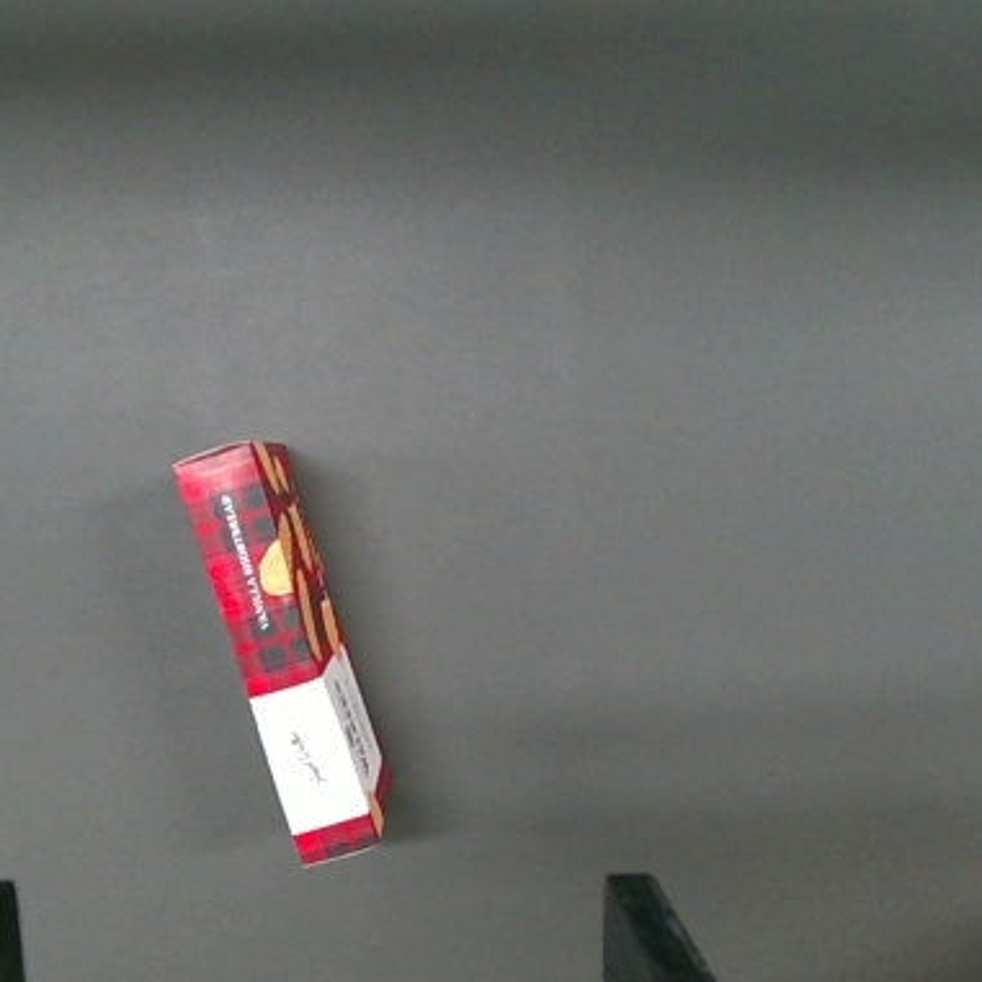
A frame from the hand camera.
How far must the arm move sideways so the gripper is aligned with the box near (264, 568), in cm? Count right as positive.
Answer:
-4.2
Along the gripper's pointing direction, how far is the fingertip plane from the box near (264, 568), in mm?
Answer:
337
